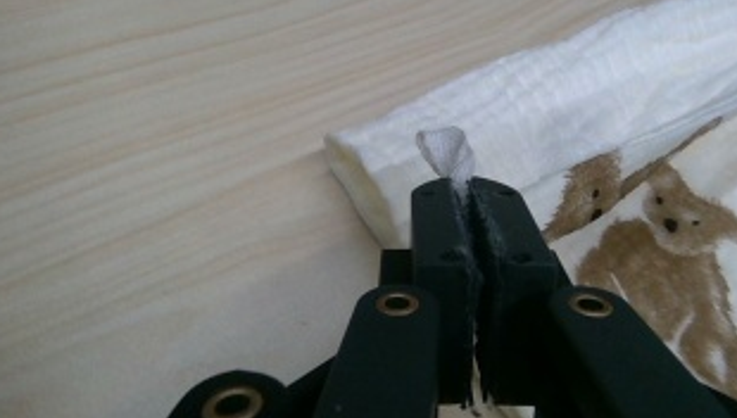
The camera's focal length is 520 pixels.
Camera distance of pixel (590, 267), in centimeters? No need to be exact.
15cm
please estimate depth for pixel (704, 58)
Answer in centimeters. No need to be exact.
20cm
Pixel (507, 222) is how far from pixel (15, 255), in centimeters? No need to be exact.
13cm
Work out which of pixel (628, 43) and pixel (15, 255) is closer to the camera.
Pixel (15, 255)
